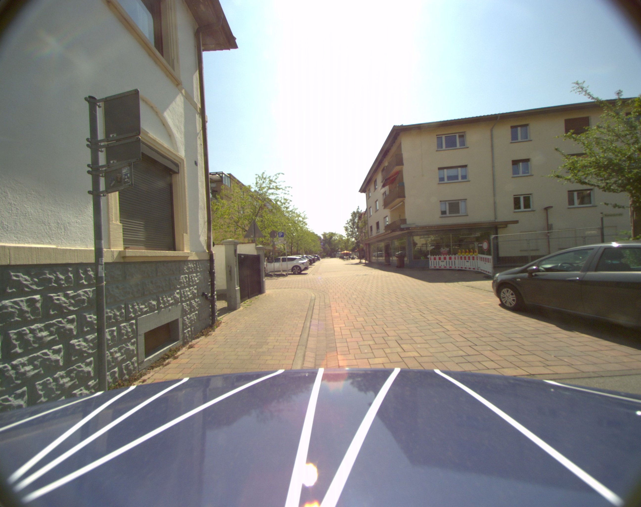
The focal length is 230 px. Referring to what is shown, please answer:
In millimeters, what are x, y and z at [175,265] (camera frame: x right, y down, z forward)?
(-2332, 150, 3596)

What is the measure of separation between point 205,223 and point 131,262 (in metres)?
1.67

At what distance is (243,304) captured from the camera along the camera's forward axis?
712 centimetres

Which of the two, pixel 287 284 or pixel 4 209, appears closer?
pixel 4 209

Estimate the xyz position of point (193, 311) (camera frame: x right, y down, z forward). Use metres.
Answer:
(-2.36, 1.02, 4.15)

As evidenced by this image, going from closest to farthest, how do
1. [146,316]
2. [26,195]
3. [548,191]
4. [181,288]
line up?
[26,195] → [146,316] → [181,288] → [548,191]

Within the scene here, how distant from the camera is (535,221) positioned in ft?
59.2

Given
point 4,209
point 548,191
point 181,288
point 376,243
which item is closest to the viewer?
point 4,209

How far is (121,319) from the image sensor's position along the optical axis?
2677 millimetres

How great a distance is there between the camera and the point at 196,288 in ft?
14.0

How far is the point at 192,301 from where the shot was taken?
411 centimetres

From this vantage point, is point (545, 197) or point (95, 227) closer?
point (95, 227)

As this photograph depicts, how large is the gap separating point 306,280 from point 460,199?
14.8m

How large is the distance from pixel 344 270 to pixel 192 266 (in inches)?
712

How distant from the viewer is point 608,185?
6771 millimetres

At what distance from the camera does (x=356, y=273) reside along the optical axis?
16986 millimetres

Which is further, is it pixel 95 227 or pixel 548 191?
pixel 548 191

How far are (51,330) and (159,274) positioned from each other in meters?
1.40

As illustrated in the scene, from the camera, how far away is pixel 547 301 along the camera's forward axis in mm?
4291

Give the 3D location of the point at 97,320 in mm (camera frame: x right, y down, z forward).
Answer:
(-2385, 688, 2391)

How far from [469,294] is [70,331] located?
9568 millimetres

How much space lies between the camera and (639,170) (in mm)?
5132

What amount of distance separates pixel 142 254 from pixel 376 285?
9259mm
